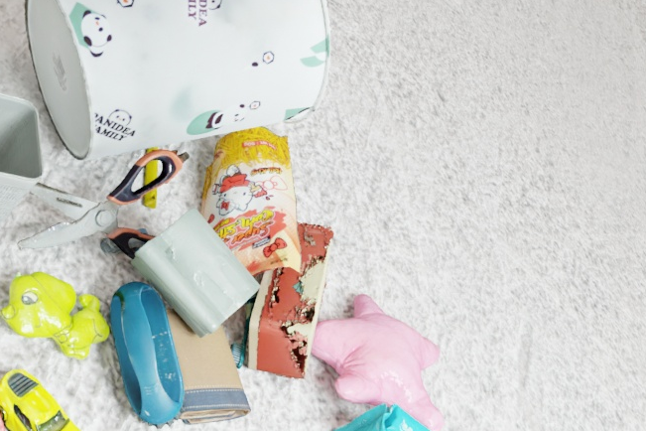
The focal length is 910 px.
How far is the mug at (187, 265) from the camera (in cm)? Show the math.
Edge pixels: (160, 233), (230, 316)
Real size across the view ≈ 10.5 cm
Size in pixels = sqrt((230 - 160)^2 + (316 - 233)^2) = 109 px
Distance from the camera = focal length * real size / size in pixels = 910 * 10.5 / 109 = 87.7 cm
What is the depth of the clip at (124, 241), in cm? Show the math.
Edge pixels: (101, 245), (153, 236)
Real size across the view ≈ 5.5 cm
Size in pixels = sqrt((153 - 101)^2 + (245 - 236)^2) = 53 px
Distance from the camera = focal length * real size / size in pixels = 910 * 5.5 / 53 = 94.4 cm
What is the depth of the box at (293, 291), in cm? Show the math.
Edge pixels: (305, 223), (270, 373)
Real size across the view ≈ 16.5 cm
Size in pixels = sqrt((305 - 270)^2 + (373 - 223)^2) = 154 px
Distance from the camera = focal length * real size / size in pixels = 910 * 16.5 / 154 = 97.5 cm
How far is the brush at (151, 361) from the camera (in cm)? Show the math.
Edge pixels: (129, 282), (164, 424)
Real size across the view ≈ 13.6 cm
Size in pixels = sqrt((164 - 129)^2 + (424 - 282)^2) = 146 px
Distance from the camera = focal length * real size / size in pixels = 910 * 13.6 / 146 = 84.8 cm
